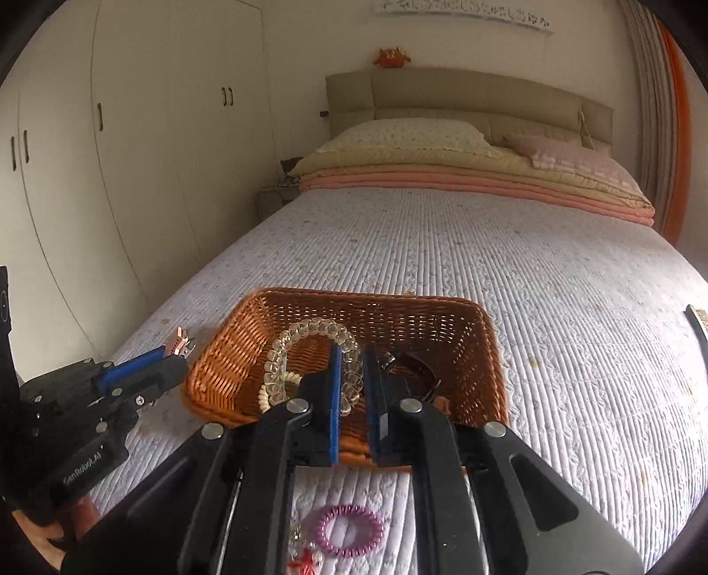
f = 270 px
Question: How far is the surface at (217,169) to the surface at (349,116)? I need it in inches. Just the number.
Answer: 32.3

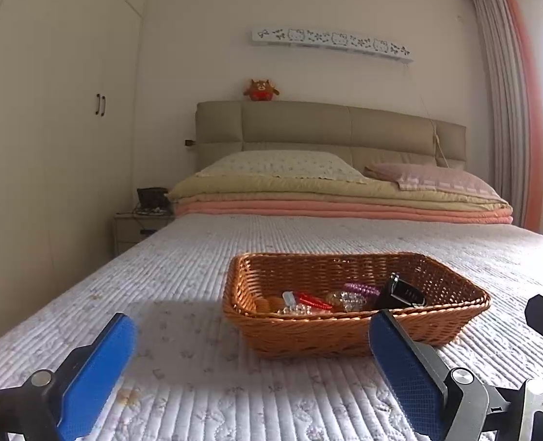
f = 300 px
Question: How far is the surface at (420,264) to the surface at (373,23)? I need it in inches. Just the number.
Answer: 84.0

